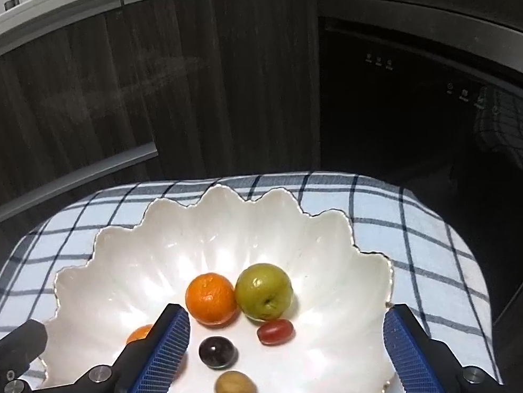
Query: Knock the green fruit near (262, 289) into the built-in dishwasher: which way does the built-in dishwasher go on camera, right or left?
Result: right
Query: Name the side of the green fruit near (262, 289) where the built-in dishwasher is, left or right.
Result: right
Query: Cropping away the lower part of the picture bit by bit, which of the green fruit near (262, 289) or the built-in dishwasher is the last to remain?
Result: the built-in dishwasher
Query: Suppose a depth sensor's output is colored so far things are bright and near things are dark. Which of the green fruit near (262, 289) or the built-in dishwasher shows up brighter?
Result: the built-in dishwasher
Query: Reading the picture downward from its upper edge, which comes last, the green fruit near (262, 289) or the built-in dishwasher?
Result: the green fruit
